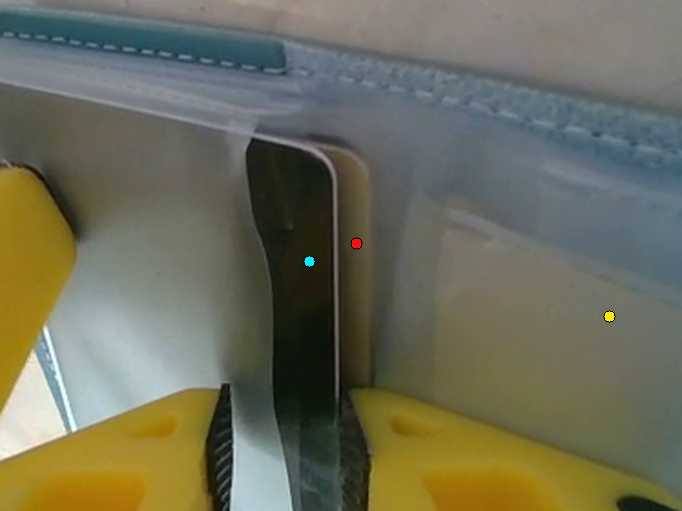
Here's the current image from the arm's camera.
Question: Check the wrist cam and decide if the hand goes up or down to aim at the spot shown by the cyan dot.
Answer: Up.

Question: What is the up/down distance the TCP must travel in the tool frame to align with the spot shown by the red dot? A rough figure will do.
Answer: Up by 3 cm.

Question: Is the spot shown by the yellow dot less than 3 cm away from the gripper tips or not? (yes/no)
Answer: No.

